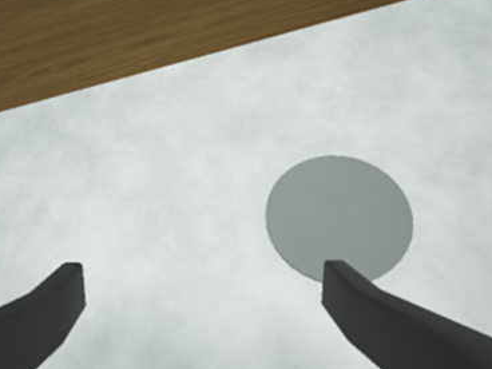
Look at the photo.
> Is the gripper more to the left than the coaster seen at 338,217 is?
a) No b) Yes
b
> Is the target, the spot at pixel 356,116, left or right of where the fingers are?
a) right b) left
a
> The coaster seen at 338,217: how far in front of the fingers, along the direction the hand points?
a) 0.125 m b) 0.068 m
a
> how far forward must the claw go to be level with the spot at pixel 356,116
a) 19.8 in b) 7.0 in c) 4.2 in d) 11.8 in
b
